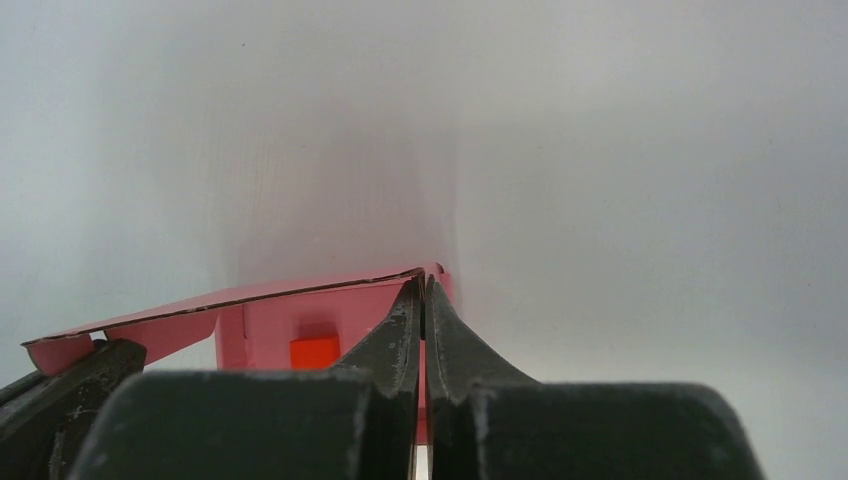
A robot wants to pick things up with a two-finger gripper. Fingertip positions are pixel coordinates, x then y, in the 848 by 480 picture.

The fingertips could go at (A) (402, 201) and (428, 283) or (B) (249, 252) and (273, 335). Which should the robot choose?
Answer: B

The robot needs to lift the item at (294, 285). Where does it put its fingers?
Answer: [[270, 264], [273, 323]]

